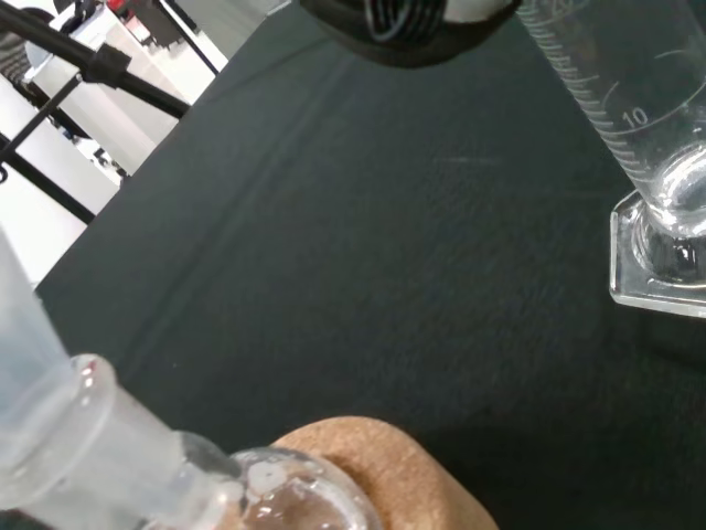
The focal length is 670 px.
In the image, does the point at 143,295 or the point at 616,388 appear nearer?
the point at 616,388

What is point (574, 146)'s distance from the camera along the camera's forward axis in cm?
23.5

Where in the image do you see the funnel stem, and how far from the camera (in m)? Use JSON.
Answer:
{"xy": [67, 432], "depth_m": 0.101}

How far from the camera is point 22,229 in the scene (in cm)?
214.6

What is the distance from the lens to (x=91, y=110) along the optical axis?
2629 mm

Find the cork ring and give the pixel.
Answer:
(385, 476)

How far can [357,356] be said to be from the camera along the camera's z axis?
0.228 meters

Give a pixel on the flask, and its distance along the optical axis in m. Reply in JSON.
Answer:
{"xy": [288, 498], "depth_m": 0.132}

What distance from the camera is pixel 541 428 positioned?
0.164 meters

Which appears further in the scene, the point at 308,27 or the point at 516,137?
the point at 308,27

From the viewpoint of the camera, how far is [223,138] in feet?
1.681

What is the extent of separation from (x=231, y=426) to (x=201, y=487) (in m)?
0.127

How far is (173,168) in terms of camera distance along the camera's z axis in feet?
1.767

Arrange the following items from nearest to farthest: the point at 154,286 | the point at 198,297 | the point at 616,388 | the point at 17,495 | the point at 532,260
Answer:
the point at 17,495
the point at 616,388
the point at 532,260
the point at 198,297
the point at 154,286

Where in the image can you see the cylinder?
[650, 145]

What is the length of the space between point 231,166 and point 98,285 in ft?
0.387

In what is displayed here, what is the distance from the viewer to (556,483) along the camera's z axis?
5.98 inches

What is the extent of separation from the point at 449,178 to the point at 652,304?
119 millimetres

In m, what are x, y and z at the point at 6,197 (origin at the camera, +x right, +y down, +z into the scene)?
(-1.097, -0.217, 2.135)

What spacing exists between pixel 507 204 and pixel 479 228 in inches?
0.50

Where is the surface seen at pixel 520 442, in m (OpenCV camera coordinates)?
(0.040, 0.043, 0.165)
